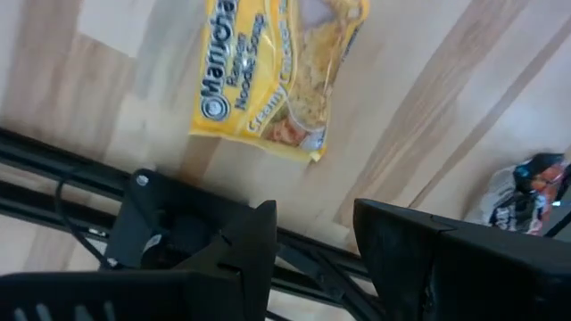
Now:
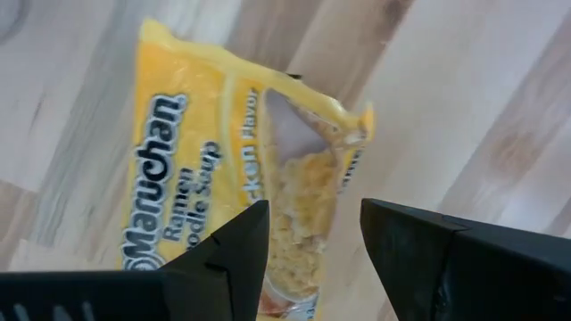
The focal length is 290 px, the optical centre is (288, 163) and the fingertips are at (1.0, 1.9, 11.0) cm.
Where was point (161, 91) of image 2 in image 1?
out of view
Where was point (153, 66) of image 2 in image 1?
out of view
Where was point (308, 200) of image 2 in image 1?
[322, 56]
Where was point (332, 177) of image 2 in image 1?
[338, 41]
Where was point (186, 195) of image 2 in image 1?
[242, 53]
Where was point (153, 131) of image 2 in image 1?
[221, 4]
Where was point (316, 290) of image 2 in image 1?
[324, 124]
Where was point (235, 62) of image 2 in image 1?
out of view
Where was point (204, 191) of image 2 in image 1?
[253, 50]
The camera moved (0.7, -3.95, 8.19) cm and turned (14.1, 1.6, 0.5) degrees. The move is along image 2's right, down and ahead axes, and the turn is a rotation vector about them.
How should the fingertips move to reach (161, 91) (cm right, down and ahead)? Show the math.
In image 1: out of view, so can't triangulate
Depth by eye ≈ 12.2 cm
Right of the camera = (x - centre x) × depth / focal length = (161 - 288) × 12.2 / 290 = -5.3 cm
Down from the camera = (y - centre y) × depth / focal length = (91 - 163) × 12.2 / 290 = -3.0 cm
From the fingertips = (right, down, depth) - fingertips = (-5.3, -3.0, 12.2) - (1.0, 1.9, 11.0) = (-6.3, -4.9, 1.2) cm
Between the fingers? no
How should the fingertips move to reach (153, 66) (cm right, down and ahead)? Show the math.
In image 1: out of view, so can't triangulate
Depth by eye ≈ 12.2 cm
Right of the camera = (x - centre x) × depth / focal length = (153 - 288) × 12.2 / 290 = -5.7 cm
Down from the camera = (y - centre y) × depth / focal length = (66 - 163) × 12.2 / 290 = -4.1 cm
From the fingertips = (right, down, depth) - fingertips = (-5.7, -4.1, 12.2) - (1.0, 1.9, 11.0) = (-6.7, -6.0, 1.2) cm
Between the fingers? no
